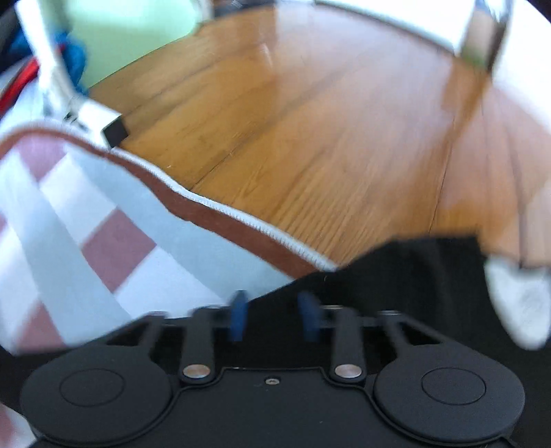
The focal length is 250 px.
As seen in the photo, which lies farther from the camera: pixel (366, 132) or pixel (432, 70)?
pixel (432, 70)
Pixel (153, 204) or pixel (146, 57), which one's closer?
pixel (153, 204)
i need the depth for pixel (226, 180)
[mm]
228 millimeters
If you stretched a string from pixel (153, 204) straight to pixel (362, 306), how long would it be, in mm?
183 millimeters
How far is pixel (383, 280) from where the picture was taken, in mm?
162 millimeters
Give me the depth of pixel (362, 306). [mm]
148 millimeters
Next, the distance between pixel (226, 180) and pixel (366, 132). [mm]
173 millimeters
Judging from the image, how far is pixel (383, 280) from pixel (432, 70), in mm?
593 millimeters
